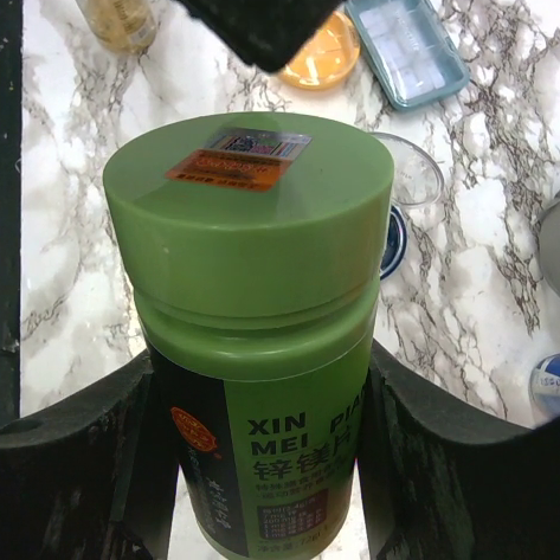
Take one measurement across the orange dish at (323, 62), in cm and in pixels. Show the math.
Actual span ≈ 6.7 cm
Edge pixels: (301, 89), (354, 28)
Span in the image = √((354 − 301)² + (89 − 28)²) = 81 px
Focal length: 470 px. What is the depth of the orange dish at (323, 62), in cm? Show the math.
Distance from the camera = focal length × actual span ÷ span in the image = 470 × 6.7 ÷ 81 = 38.9 cm
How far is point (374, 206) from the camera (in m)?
0.068
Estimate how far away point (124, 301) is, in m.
0.342
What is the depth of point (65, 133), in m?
0.368
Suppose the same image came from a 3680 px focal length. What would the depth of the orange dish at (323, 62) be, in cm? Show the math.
Distance from the camera = focal length × actual span ÷ span in the image = 3680 × 6.7 ÷ 81 = 304.4 cm
